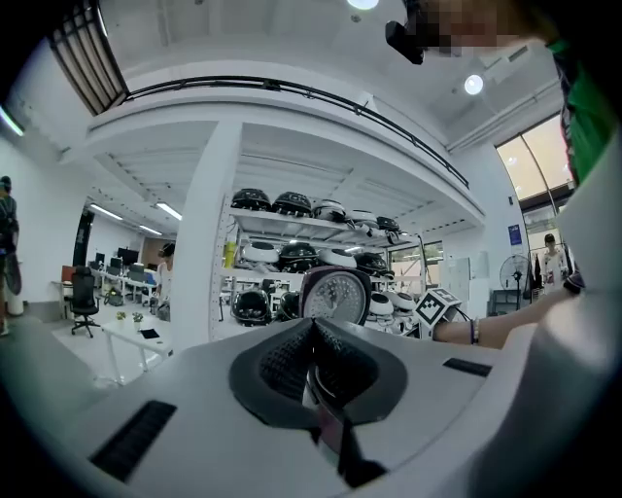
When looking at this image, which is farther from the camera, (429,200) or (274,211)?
(429,200)

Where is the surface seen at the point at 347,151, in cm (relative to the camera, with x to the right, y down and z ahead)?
(38.0, -99.0, 131.6)

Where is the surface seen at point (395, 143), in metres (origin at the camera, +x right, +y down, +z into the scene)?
(0.999, -1.236, 1.372)

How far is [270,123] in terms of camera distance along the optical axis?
1028 mm

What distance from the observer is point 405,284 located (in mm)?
4572

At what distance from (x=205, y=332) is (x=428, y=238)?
6.144m

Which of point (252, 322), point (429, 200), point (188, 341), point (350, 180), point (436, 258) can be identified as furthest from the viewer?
point (436, 258)

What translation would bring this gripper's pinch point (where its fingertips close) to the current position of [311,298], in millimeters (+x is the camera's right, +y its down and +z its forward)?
(-4, 93, 310)

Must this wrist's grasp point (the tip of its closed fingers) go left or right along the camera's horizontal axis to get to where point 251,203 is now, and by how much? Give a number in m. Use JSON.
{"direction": "left", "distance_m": 0.423}

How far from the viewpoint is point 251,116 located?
0.984 metres

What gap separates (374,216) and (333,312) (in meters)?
1.115

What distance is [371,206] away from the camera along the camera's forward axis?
3.018m

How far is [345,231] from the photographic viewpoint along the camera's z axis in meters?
1.362

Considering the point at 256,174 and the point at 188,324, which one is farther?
the point at 256,174

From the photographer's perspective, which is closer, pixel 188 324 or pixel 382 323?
pixel 188 324

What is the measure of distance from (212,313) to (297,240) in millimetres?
1136

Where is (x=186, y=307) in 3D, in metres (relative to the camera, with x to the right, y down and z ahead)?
(-0.752, 0.361, 0.703)

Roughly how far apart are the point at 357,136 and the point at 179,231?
1780 mm

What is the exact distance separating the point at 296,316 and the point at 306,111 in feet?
6.055

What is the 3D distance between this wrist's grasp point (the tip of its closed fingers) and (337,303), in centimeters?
38.7

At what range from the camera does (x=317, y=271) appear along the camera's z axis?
420 mm

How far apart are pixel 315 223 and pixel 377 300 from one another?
37.52 inches

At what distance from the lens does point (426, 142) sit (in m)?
2.600

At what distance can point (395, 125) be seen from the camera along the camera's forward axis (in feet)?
6.336

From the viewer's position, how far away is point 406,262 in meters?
5.139

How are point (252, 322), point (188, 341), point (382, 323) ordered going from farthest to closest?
point (382, 323), point (252, 322), point (188, 341)

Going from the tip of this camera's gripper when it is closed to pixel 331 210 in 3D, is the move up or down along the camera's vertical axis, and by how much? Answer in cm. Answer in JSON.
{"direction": "up", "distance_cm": 35.6}
